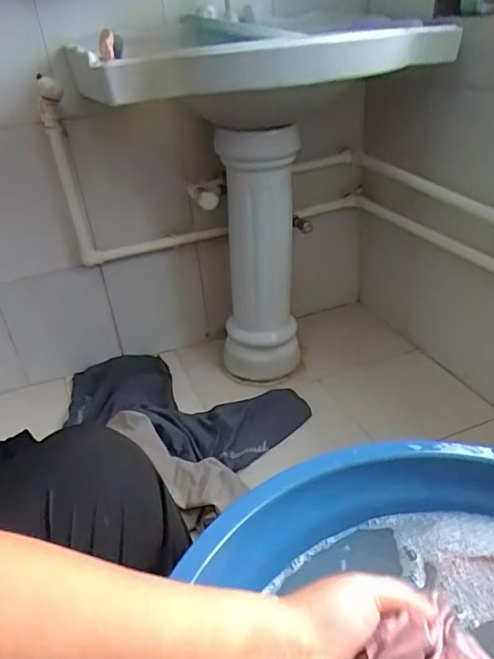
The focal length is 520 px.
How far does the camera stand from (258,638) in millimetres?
284

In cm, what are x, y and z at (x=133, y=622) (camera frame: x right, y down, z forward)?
(-6.1, 15.6, 27.7)

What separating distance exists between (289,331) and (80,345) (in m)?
0.56

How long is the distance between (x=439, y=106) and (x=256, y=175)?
1.459 ft

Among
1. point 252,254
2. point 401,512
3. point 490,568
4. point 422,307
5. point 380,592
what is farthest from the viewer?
point 422,307

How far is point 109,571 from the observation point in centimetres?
30.4

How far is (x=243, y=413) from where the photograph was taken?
1.15m

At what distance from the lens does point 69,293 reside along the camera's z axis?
4.302 ft

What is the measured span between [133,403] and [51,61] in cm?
74.0

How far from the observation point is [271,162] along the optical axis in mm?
1045

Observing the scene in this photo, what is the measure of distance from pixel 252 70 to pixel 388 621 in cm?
74.7

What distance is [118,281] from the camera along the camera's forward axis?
4.402 feet

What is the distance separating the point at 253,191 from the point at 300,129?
0.19m

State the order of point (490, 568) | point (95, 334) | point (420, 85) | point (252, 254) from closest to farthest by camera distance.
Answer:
point (490, 568) < point (420, 85) < point (252, 254) < point (95, 334)

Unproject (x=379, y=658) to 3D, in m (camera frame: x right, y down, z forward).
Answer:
(0.074, 0.185, 0.293)

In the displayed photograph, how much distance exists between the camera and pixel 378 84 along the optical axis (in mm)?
1044

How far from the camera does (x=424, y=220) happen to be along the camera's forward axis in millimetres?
1395

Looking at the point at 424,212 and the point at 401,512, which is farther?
the point at 424,212

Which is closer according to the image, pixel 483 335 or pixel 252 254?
pixel 252 254

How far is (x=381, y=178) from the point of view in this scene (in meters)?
1.31

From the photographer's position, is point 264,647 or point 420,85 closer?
point 264,647

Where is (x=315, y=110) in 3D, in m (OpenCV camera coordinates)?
(0.138, -0.441, 1.051)

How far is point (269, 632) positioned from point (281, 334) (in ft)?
3.33
